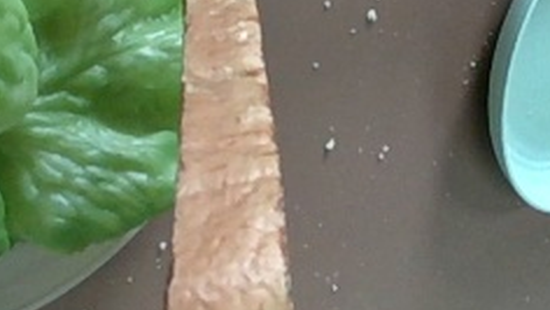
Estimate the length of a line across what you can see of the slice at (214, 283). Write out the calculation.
True size ≈ 1.8 cm
Edge pixels: (171, 280), (287, 289)
Size in pixels = √((287 − 171)² + (289 − 280)²) = 116 px
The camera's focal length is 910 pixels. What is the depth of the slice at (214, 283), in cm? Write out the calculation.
Distance from the camera = focal length × true size ÷ size in pixels = 910 × 1.8 ÷ 116 = 14.1 cm
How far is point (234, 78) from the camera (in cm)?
18.2
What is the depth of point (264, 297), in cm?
13.4
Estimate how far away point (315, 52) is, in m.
0.399
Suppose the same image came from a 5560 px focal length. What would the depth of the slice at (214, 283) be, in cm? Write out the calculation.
Distance from the camera = focal length × true size ÷ size in pixels = 5560 × 1.8 ÷ 116 = 86.3 cm
